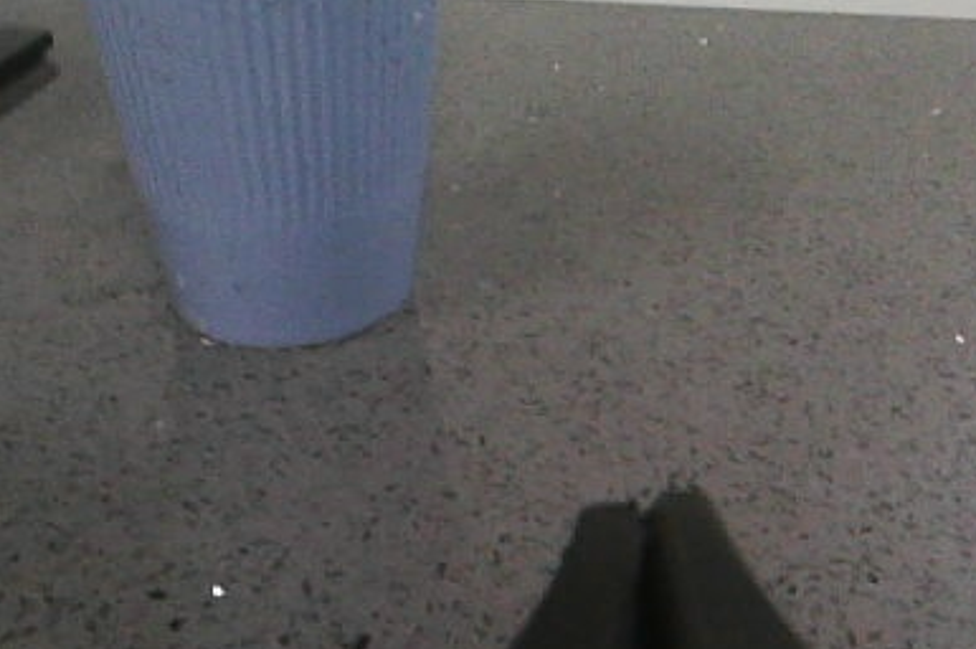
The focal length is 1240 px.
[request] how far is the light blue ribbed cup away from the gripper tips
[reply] 16.3 centimetres
